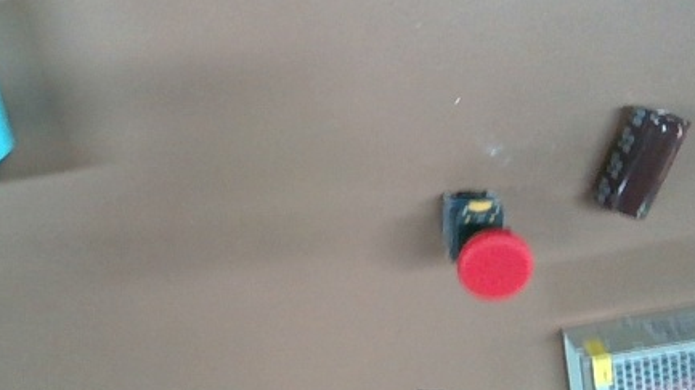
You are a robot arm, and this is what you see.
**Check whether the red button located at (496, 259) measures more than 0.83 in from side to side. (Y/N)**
Y

